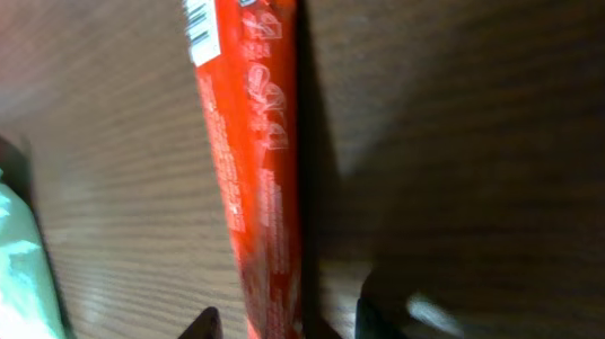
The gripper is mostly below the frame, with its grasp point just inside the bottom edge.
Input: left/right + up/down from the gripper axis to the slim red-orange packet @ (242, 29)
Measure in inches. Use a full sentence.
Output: The sideways and vertical offset from the gripper's axis to the slim red-orange packet @ (242, 29) is 0.3 inches left and 2.8 inches up.
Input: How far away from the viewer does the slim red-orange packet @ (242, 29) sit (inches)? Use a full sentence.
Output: Looking through the camera, the slim red-orange packet @ (242, 29) is about 3.0 inches away.
